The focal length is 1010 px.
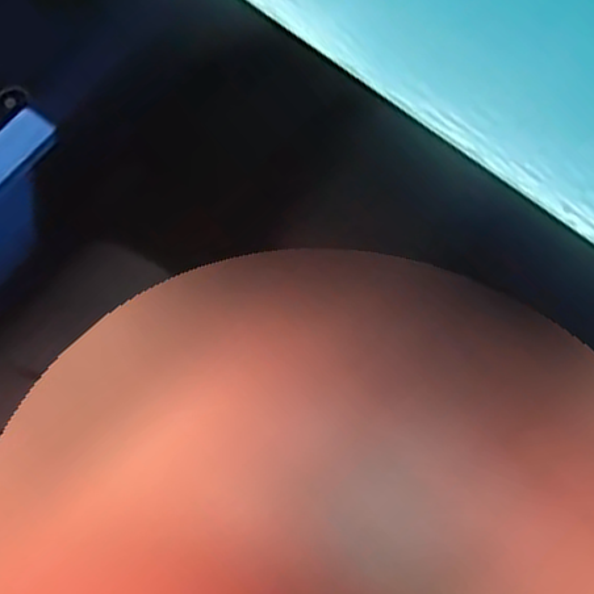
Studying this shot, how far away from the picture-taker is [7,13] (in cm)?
54.9

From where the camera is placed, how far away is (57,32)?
54.4cm

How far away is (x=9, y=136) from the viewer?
0.432m

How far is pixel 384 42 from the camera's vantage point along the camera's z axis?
0.309m

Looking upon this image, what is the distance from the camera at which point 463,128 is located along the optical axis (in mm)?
298

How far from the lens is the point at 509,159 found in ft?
0.971

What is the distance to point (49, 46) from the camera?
54.4 centimetres

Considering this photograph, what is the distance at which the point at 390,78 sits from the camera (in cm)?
30.3
